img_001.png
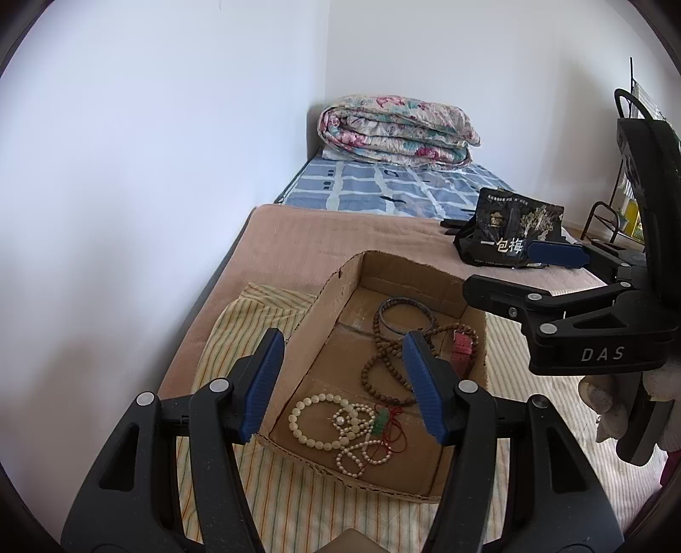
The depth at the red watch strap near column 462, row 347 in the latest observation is 23 centimeters.
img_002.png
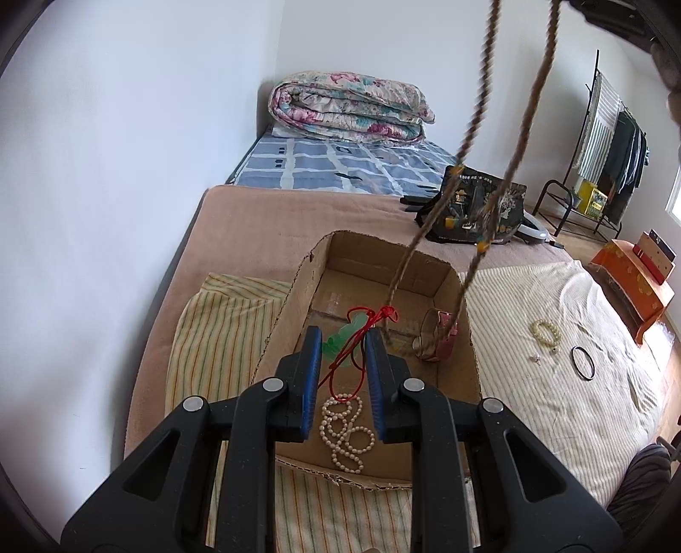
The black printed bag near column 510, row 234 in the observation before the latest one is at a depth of 42 centimeters.
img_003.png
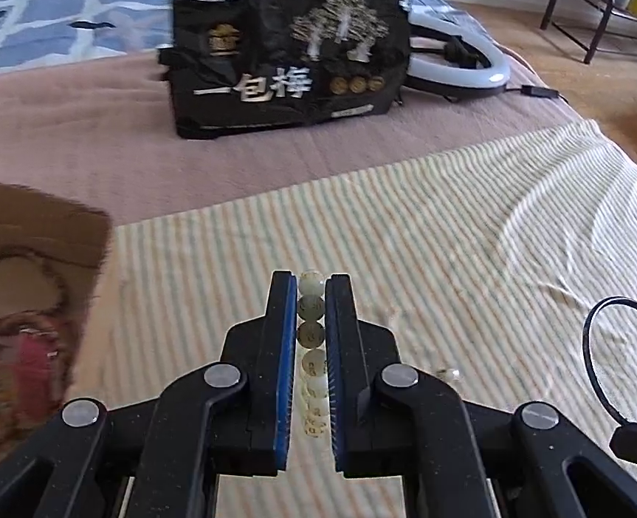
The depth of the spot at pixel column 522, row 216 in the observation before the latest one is 47 centimeters.
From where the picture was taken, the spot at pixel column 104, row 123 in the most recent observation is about 40 centimeters away.
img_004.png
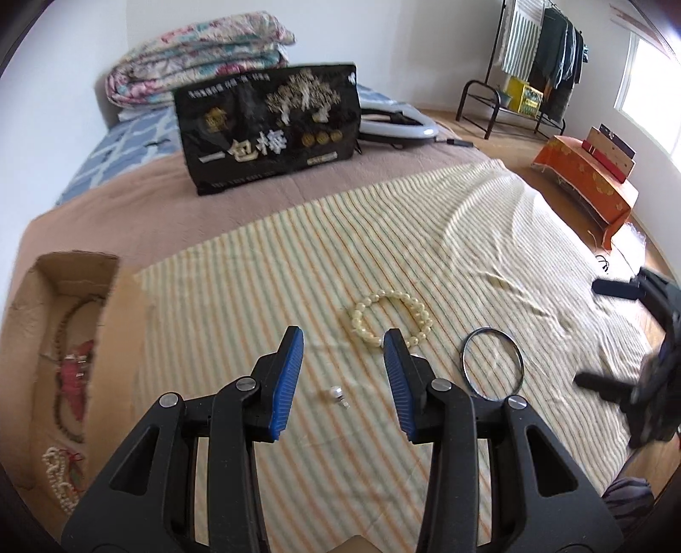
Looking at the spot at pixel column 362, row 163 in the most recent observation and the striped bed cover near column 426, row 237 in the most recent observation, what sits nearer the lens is the striped bed cover near column 426, row 237 in the most recent observation.
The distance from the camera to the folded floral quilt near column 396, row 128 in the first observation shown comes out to 101 centimeters.
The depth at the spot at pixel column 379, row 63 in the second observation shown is 119 centimeters.
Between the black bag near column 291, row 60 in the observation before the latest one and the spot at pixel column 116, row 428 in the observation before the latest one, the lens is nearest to the spot at pixel column 116, row 428 in the observation before the latest one.
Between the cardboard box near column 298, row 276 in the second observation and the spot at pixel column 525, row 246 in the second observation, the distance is 60 centimeters.
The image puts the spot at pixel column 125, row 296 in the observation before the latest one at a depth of 29 centimeters.
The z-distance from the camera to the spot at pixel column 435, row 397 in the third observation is 8 centimeters.
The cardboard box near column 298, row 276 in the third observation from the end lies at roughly 25 centimeters from the camera.
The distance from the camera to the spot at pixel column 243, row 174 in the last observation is 31 centimeters.
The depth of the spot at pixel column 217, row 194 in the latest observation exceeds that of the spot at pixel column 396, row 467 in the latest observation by 17 centimeters.
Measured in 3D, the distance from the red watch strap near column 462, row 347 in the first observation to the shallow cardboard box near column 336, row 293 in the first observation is 15 centimeters.
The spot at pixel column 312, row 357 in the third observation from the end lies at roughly 9 centimeters from the camera.
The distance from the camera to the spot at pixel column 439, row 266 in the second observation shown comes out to 32 centimeters.
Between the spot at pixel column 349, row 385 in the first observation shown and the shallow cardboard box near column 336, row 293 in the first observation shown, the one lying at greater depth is the shallow cardboard box near column 336, row 293 in the first observation shown.
